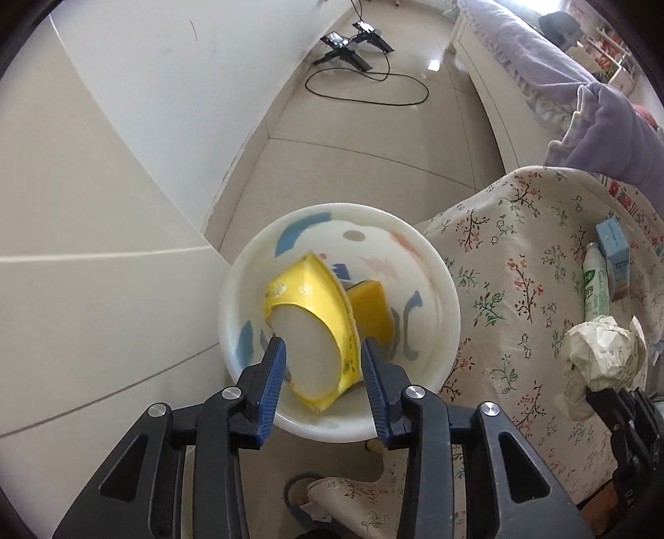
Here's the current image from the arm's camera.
Operator: Does the surface at (251, 321) or the white bin at (245, 265) sit farther from the camera?
Robot: the surface at (251, 321)
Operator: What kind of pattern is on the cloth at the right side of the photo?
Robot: It has small sprigs of flowers and leaves in red, green and other colours on a pale background.
Operator: Quick one: depth of the surface at (352, 114)?
Robot: 0.622 m
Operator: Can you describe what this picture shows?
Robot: A black two-fingered gripper is held above a round white container with yellow items inside, standing in a room next to a table covered with a cloth.
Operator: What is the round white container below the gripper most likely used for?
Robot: Holding trash
Operator: In terms of distance from the camera, by what margin does the surface at (452, 109) exceed the surface at (437, 241)?
Robot: 0.390 m
